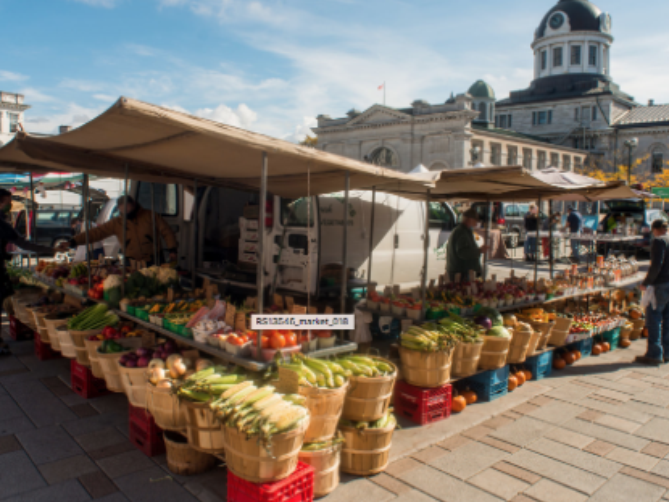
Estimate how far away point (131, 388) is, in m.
3.791
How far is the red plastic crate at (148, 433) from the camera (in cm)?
378.1
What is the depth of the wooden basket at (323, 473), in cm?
323.2
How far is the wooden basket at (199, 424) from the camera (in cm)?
315.4
